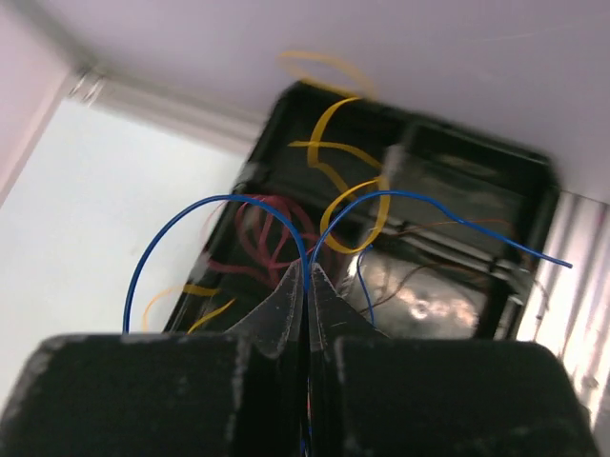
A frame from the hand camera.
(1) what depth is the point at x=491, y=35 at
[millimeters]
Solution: 260 millimeters
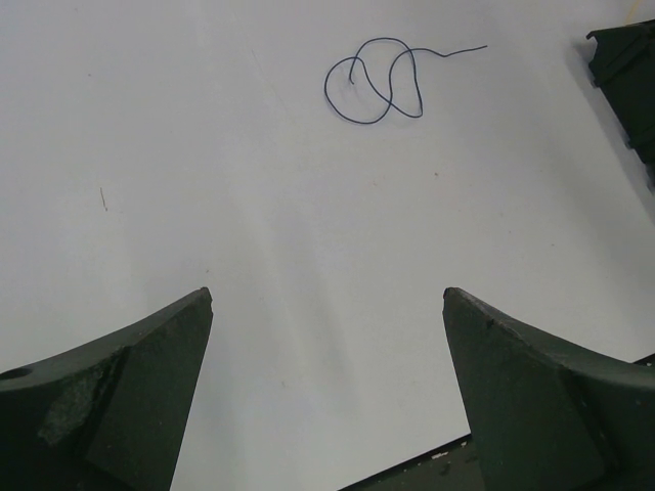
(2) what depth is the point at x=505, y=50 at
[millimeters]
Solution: 492 millimeters
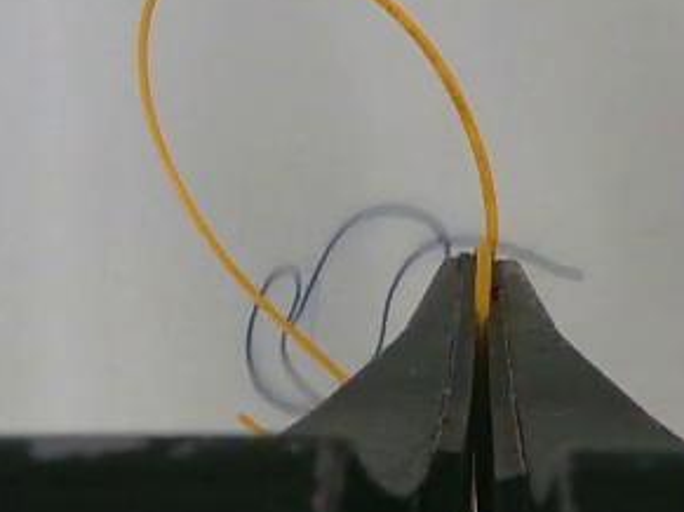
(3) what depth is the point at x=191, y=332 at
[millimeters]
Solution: 545 millimeters
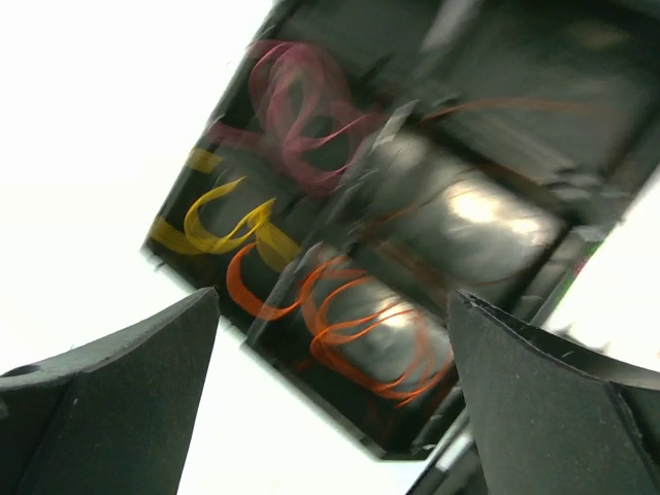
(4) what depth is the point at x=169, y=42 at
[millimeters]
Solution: 444 millimeters
